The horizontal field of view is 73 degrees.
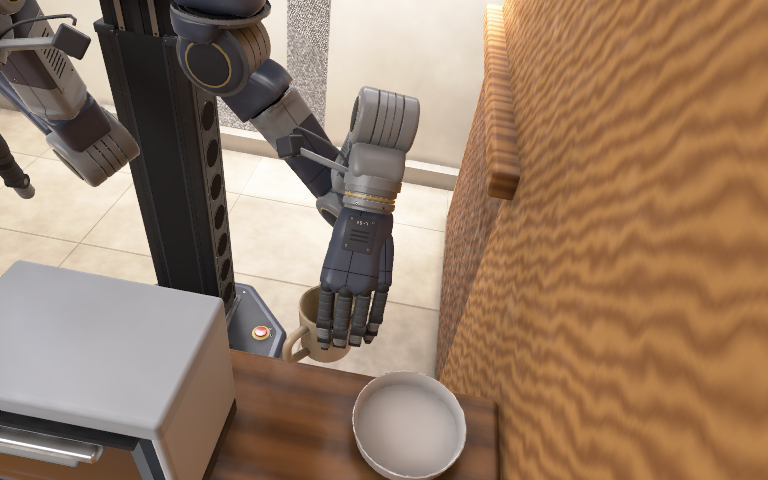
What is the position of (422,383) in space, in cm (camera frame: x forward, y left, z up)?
(78.0, -5.8, -21.7)

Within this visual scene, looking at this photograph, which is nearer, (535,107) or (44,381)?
(44,381)

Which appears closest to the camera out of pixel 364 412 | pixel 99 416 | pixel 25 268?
pixel 99 416

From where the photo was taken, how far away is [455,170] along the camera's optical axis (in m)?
2.417

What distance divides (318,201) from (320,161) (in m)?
0.260

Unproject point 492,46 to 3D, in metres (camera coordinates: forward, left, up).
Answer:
(1.417, -0.298, 0.531)

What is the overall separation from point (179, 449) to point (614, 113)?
1.869 ft

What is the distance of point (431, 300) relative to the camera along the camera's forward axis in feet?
6.268

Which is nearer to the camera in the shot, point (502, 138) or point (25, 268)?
point (25, 268)

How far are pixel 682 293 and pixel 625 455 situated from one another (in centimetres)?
13.5

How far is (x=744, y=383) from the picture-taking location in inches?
11.24

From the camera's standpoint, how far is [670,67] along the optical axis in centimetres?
44.2

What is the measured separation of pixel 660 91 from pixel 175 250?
1074 mm

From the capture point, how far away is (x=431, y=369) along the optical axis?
1685 millimetres

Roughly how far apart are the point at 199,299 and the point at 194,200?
59.9 centimetres

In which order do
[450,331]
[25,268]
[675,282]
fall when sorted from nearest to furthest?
[675,282], [25,268], [450,331]

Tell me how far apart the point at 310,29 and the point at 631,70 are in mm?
1437

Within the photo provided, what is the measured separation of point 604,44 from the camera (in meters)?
0.621

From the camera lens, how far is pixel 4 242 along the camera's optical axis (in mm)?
1864

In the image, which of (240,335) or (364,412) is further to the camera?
(240,335)

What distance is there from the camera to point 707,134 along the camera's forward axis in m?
0.367

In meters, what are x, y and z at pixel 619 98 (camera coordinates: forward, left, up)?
(0.543, -0.248, 0.149)

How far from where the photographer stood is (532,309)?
0.715 metres
